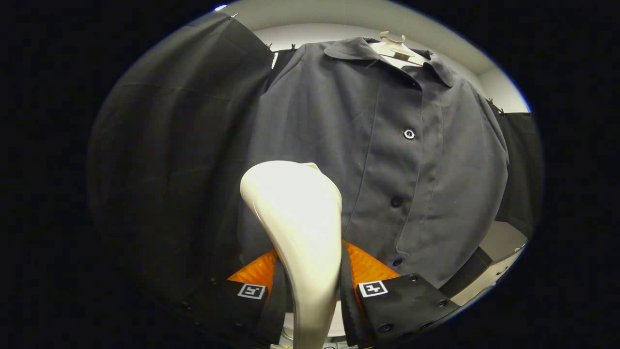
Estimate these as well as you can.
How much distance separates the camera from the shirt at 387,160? Along the camera's viewing axis, the shirt at 387,160 is 0.174 metres out.
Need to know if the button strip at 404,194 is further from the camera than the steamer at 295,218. yes
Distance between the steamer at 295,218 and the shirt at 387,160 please The 3D distance between the steamer at 295,218 and the shirt at 387,160 comes to 0.134 metres.
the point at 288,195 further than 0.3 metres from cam no
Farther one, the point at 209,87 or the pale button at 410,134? Comparing the pale button at 410,134 and the point at 209,87, the more distant object is the point at 209,87.
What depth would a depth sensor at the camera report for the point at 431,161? The point at 431,161 has a depth from the camera of 0.167 metres.
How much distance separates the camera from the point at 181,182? Measured from the camera, the point at 181,182 is 0.447 metres away.
